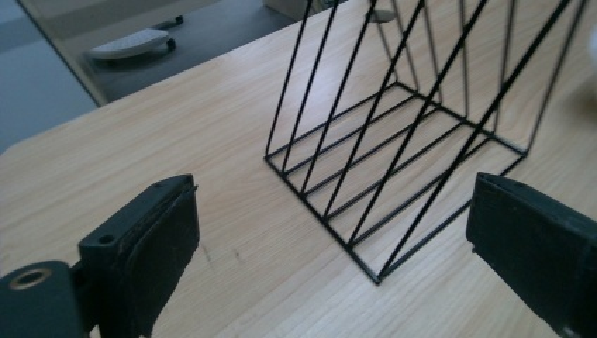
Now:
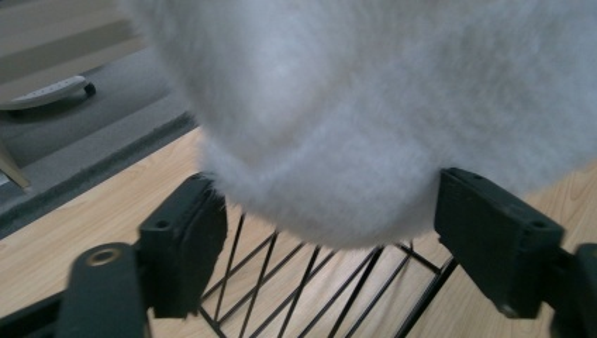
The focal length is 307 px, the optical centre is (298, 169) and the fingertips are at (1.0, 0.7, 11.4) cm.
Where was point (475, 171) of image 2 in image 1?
out of view
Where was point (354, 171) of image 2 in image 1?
out of view
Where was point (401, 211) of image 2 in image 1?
out of view
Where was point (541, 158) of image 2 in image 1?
out of view
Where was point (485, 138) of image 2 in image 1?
out of view
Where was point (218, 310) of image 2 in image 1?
[285, 165]
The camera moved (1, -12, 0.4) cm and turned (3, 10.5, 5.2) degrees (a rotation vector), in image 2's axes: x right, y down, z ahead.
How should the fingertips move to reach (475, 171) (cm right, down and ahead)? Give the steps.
In image 1: out of view, so can't triangulate
Estimated depth: about 10.7 cm
Right of the camera = (x - centre x) * depth / focal length = (475 - 298) * 10.7 / 307 = 6.2 cm
Down from the camera = (y - centre y) * depth / focal length = (171 - 169) * 10.7 / 307 = 0.1 cm
Offset = (right, down, depth) - fingertips = (6.2, 0.1, 10.7) - (1.0, 0.7, 11.4) = (5.2, -0.6, -0.7) cm
Would closing now pinch that exact spot? no
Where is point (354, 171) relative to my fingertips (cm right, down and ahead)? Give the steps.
In image 1: out of view, so can't triangulate
Estimated depth: about 9.4 cm
Right of the camera = (x - centre x) * depth / focal length = (354 - 298) * 9.4 / 307 = 1.7 cm
Down from the camera = (y - centre y) * depth / focal length = (171 - 169) * 9.4 / 307 = 0.1 cm
Offset = (right, down, depth) - fingertips = (1.7, 0.1, 9.4) - (1.0, 0.7, 11.4) = (0.7, -0.6, -2.0) cm
Would closing now pinch that exact spot? maybe
